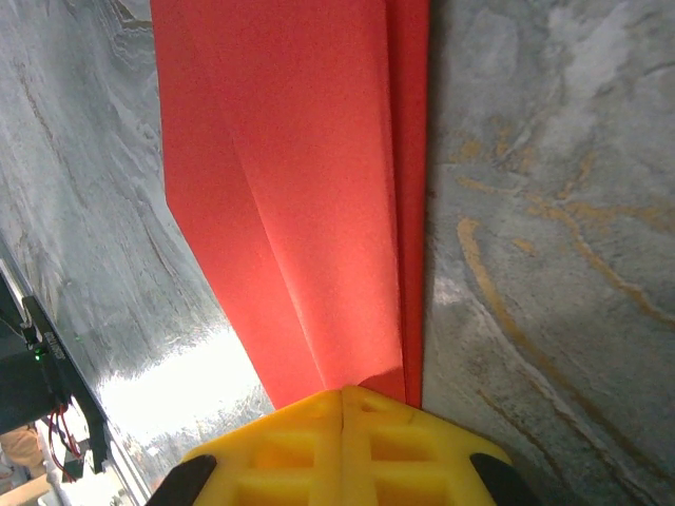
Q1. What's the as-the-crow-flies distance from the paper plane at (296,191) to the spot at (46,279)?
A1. ~13.9in

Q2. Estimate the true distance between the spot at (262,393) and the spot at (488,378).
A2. ~3.1in

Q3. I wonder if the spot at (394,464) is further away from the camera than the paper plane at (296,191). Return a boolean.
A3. false

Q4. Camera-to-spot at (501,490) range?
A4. ~2.1in

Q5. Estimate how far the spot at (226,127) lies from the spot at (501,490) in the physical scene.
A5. ~3.7in

